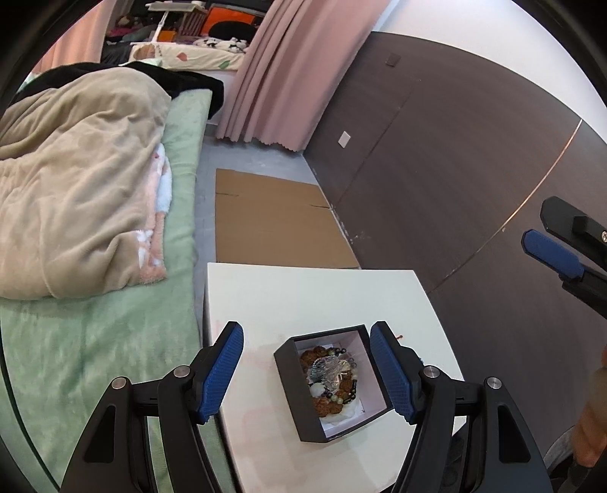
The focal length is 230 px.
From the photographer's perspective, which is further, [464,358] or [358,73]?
[358,73]

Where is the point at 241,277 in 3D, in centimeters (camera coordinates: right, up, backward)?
(-8.8, -1.9, -31.5)

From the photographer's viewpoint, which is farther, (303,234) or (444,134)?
(303,234)

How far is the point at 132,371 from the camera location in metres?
0.18

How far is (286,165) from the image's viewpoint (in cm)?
152.1

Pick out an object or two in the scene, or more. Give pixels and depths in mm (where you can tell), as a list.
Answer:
- green bed (95, 341)
- beige blanket (83, 189)
- jewelry (333, 373): 260 mm
- black box (300, 413): 210 mm
- white table (303, 295): 342 mm

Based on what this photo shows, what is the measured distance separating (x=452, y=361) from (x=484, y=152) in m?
0.71

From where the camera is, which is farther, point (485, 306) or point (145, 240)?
point (485, 306)

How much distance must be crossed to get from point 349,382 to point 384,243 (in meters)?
0.86

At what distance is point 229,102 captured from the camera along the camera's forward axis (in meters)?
1.13

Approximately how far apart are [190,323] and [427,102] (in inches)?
45.62

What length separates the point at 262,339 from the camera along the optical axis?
0.27 meters

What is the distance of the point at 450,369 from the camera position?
0.36m

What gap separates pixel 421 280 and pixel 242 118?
138.1cm

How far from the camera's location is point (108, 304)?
7.94 inches

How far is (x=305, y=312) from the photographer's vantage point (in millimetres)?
325

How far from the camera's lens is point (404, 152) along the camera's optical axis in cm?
90.1

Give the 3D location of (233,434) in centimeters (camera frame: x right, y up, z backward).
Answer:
(-7.5, -17.6, -18.5)
